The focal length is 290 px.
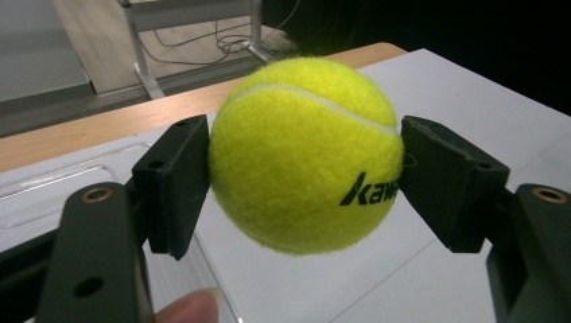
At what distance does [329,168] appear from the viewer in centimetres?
6.6

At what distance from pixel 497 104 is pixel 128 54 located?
2.200m

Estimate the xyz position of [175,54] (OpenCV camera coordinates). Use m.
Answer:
(-0.777, -0.759, 2.058)

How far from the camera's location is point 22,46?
1354 mm

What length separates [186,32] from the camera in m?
2.340

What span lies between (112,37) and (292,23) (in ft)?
4.512

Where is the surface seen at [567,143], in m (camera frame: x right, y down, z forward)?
(0.412, -0.027, 0.424)

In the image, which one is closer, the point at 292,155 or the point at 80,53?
the point at 292,155

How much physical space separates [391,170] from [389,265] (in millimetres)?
217

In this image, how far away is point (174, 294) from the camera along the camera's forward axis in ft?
0.751

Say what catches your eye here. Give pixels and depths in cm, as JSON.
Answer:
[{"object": "fuzzy yellow-green felt tennis ball", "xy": [306, 152], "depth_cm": 6.6}]

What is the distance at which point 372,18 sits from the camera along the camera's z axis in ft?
5.001

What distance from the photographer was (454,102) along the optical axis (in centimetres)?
48.0

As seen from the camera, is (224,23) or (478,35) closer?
(478,35)

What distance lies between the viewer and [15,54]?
135.6cm

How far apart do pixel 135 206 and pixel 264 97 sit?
4.1 centimetres

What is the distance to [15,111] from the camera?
1450 mm

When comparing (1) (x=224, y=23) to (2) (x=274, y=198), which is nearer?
(2) (x=274, y=198)
